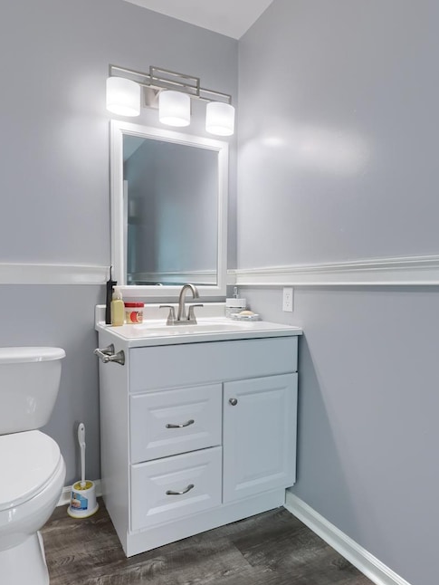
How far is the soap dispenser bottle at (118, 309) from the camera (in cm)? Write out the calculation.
Endpoints: (117, 286), (117, 326)
Actual size ≈ 17.6 cm
Size in the image = 326 − 286 = 40 px
Focal length ≈ 400 px
Depth = focal length × actual size / size in the image = 400 × 17.6 / 40 = 176.0 cm
